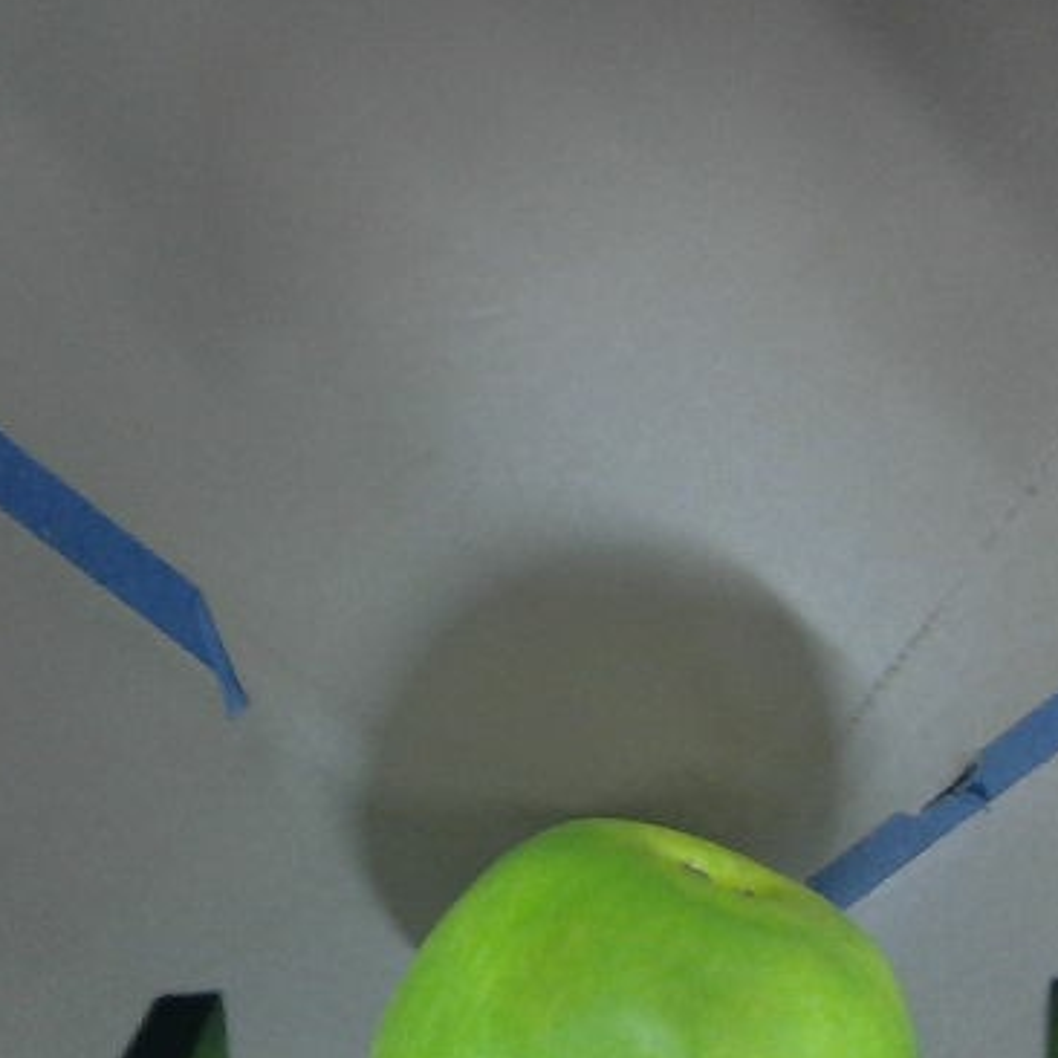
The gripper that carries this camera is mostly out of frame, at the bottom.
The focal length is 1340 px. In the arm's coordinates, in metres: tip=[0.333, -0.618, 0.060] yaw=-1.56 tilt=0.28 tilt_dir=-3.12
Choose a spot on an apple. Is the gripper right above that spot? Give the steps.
Apple: at (646, 1030)
Going straight down, the gripper lands at: (615, 902)
Error right in the image ≈ 0.003 m
Error up in the image ≈ -0.008 m
Image right, in the arm's axes = (cos(yaw), sin(yaw)) = (cos(-1.56), sin(-1.56)) = (0.011, -1.000)
Image up, in the arm's axes = (-sin(yaw), cos(yaw)) = (1.000, 0.011)
Move = error right × image right + error up × image up = 0.003 × (0.011, -1.000) + (-0.008) × (1.000, 0.011) = (-0.008, -0.003) m
Goal = tip + move = (0.333, -0.618) + (-0.008, -0.003) = (0.325, -0.621) m
Distance to move = √((-0.008)² + (-0.003)²) = 0.009 m
Lined up (within 0.02 m)? 0.009 < 0.02, so yes
